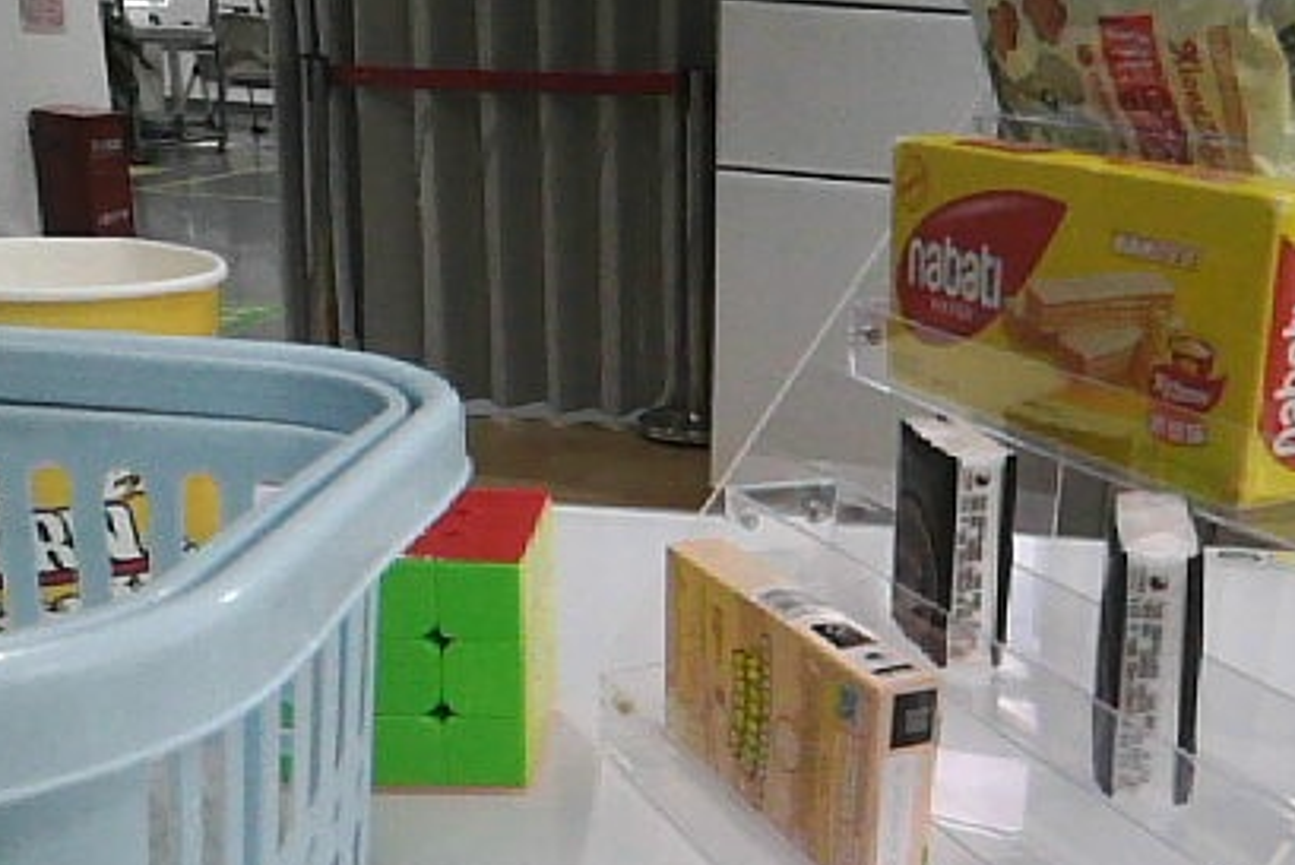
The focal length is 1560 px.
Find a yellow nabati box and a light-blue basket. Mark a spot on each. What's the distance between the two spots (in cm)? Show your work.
Yellow nabati box: at (1147, 318), depth: about 47.9 cm
Light-blue basket: at (115, 793), depth: about 23.6 cm
Gap across the image: about 23.5 cm
Depth gap = 47.9 - 23.6 = 24.3 cm
Total distance = sqrt(gap across the image^2 + depth gap^2) = sqrt(23.5^2 + 24.3^2) = 33.8 cm
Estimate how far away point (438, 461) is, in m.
0.346
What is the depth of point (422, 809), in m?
0.567
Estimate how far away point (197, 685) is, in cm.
23.1
